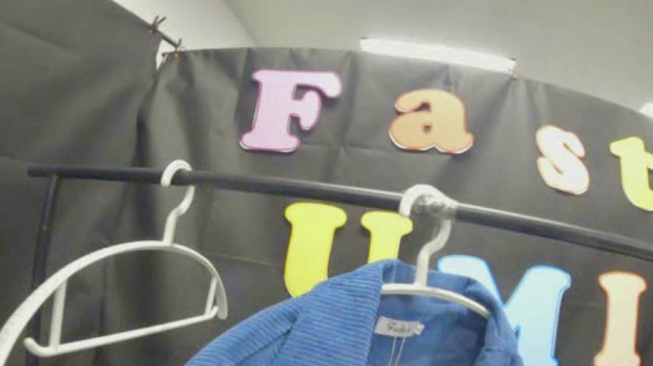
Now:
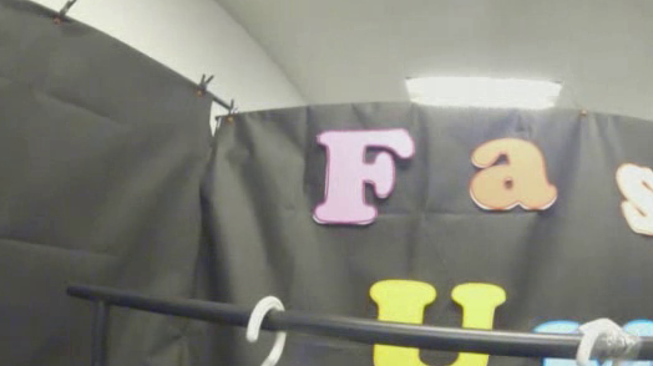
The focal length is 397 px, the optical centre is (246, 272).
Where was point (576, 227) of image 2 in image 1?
[488, 173]
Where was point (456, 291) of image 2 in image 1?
[366, 218]
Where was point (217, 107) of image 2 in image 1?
[165, 45]
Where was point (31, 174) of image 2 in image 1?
out of view
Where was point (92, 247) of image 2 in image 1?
[33, 159]
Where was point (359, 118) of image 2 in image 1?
[295, 61]
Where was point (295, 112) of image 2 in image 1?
[237, 52]
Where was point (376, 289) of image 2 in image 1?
[291, 210]
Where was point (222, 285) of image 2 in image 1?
[149, 201]
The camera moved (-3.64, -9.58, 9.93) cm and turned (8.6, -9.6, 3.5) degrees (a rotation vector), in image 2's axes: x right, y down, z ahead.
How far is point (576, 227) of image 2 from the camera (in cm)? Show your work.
Match in image 1: (488, 173)
Lens distortion: too large to triangulate
Estimated depth ≈ 77.0 cm
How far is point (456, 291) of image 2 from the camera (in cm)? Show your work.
Match in image 1: (366, 218)
Lens distortion: too large to triangulate
Estimated depth ≈ 88.8 cm
